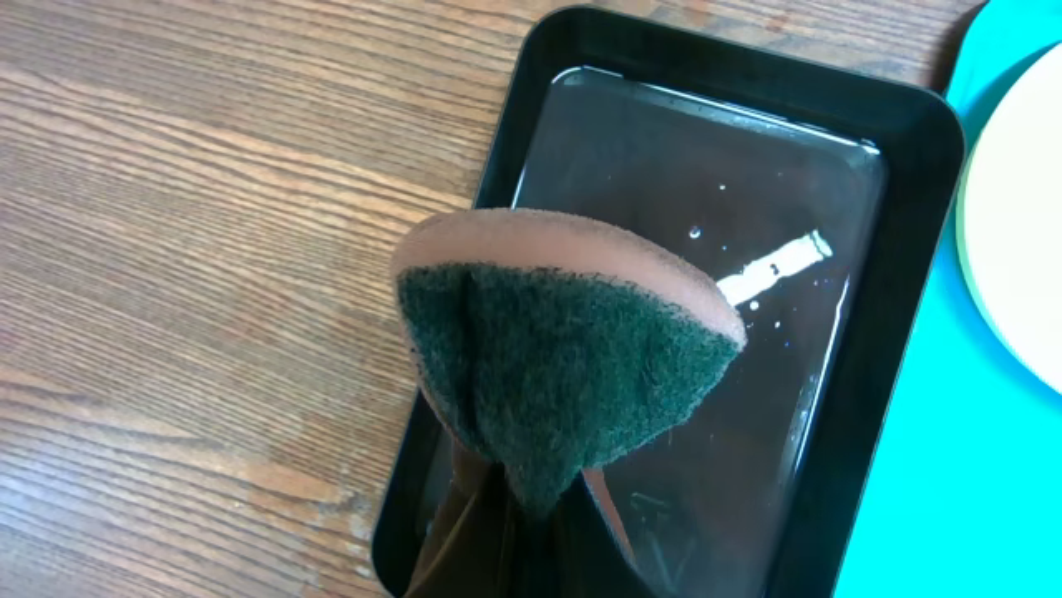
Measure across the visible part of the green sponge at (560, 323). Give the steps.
True size ~ 4.5 cm
Edge pixels: (485, 210), (641, 445)
Size in pixels = sqrt((641 - 485)**2 + (445 - 210)**2) = 282 px
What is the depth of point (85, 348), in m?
0.29
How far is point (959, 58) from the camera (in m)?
0.24
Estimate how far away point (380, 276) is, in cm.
27.9
